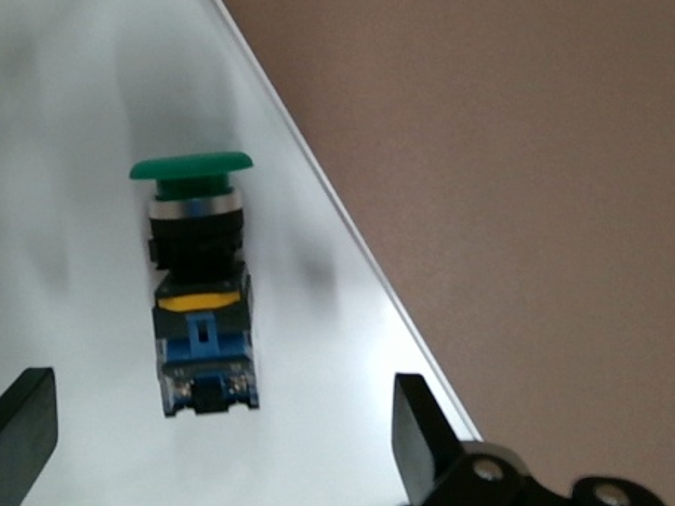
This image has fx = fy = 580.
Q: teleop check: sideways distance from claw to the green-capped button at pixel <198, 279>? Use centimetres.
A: 1.0 cm left to line up with the green-capped button at pixel <198, 279>.
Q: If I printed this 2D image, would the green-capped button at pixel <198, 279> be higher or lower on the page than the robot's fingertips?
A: In the 2D image, the green-capped button at pixel <198, 279> appears higher than the robot's fingertips.
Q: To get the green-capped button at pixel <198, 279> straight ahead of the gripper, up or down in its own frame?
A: In the end effector's frame, pointing straight at the green-capped button at pixel <198, 279> requires the gripper to move up.
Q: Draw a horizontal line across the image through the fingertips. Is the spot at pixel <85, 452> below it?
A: Yes.
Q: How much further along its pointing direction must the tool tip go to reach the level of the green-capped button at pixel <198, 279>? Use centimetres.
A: I'd say 1.5 cm.
